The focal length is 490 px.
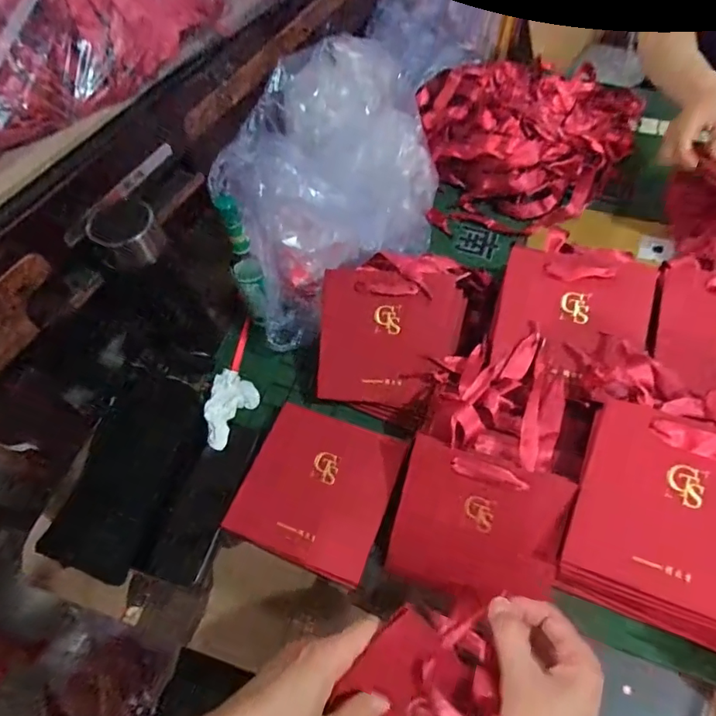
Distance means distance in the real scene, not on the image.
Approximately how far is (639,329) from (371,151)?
34.7 centimetres

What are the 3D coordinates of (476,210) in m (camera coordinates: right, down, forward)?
(0.167, -0.209, 0.698)

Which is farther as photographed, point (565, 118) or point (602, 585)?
point (565, 118)

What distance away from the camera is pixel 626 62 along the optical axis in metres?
1.029

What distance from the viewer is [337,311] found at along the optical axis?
1.739 ft

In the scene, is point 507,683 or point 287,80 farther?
point 287,80

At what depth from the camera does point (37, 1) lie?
0.367 metres

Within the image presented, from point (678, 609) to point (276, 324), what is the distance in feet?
1.446

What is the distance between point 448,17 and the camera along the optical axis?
809 mm

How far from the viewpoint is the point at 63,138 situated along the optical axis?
40.4 centimetres

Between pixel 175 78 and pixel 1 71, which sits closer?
pixel 1 71

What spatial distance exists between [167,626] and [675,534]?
0.441 m

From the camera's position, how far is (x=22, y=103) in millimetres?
371

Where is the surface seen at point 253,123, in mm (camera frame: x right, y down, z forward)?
(-118, -266, 561)

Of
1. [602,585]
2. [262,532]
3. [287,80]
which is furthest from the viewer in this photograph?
[287,80]

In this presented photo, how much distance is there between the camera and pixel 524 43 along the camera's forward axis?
0.859 m

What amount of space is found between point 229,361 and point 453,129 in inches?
17.98

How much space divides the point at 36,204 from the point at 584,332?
500 millimetres

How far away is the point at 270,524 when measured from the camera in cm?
46.6

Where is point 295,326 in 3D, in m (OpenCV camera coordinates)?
(-0.072, -0.036, 0.573)

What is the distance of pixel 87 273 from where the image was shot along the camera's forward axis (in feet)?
1.512

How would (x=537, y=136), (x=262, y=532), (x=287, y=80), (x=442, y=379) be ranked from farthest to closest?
(x=537, y=136)
(x=287, y=80)
(x=442, y=379)
(x=262, y=532)

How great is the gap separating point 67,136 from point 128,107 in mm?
61
